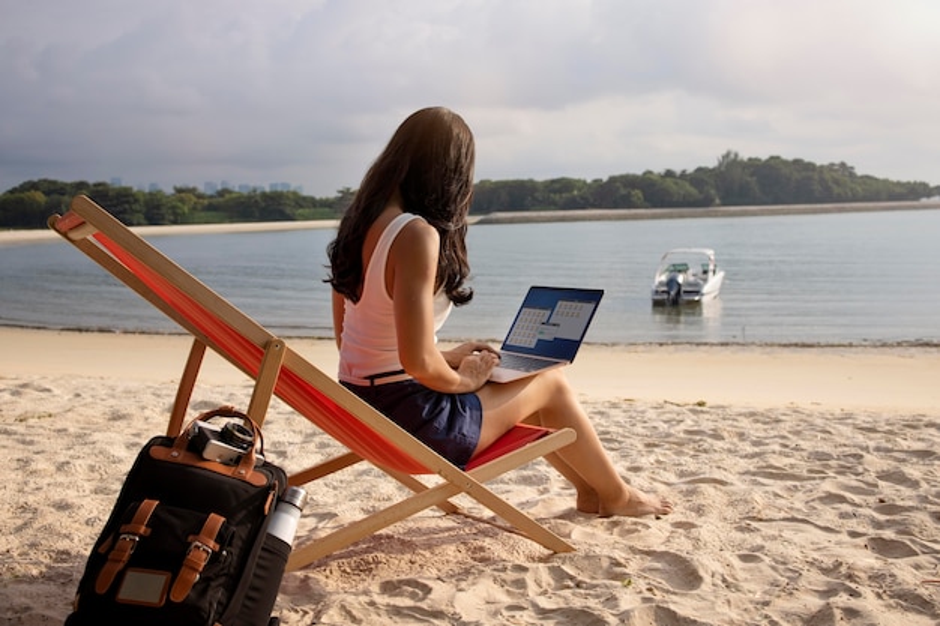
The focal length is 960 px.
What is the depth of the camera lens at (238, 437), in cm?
213.1
